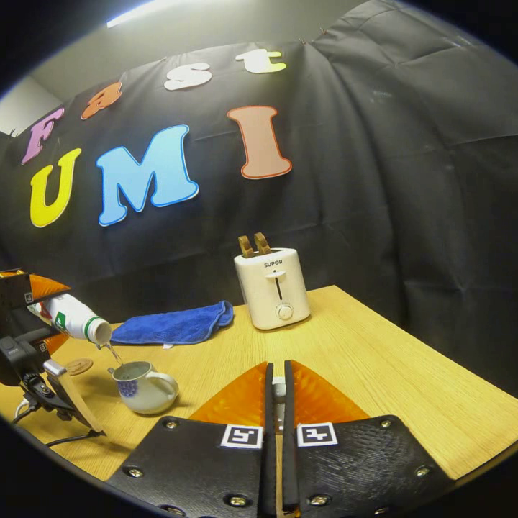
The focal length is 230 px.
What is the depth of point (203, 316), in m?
0.498
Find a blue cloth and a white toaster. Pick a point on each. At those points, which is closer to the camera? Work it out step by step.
Blue cloth: pixel (169, 324), depth: about 49.3 cm
White toaster: pixel (270, 288), depth: about 43.7 cm
Depths: 43.7 < 49.3
Closer to the camera: white toaster
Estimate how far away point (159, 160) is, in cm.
60.0
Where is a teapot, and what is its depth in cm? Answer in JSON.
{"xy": [144, 388], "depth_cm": 19.8}
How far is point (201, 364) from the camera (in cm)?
34.1
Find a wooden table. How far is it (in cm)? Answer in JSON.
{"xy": [385, 388], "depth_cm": 19.1}
